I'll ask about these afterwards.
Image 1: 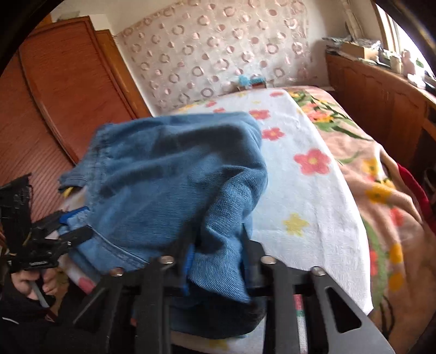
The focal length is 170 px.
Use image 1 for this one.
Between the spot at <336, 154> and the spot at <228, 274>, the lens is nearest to the spot at <228, 274>.
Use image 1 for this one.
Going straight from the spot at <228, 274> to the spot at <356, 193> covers 52.7 cm.
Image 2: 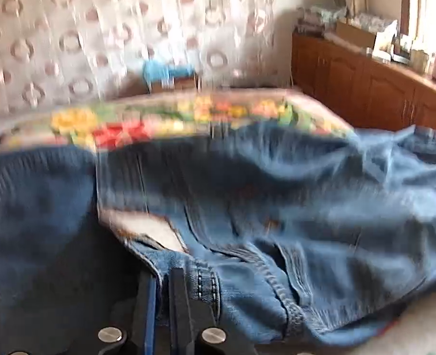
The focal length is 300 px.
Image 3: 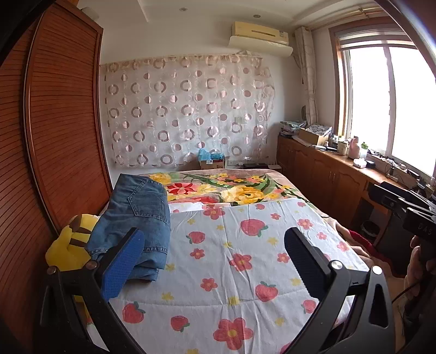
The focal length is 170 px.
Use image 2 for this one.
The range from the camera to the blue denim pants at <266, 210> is 24.3 cm.
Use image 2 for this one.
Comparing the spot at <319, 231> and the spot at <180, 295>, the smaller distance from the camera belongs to the spot at <180, 295>.
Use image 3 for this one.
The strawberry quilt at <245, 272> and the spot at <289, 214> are 26.5 cm apart.
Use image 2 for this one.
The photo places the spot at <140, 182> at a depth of 22.8 cm.
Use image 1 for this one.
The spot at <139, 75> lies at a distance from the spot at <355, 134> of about 233.0 cm.
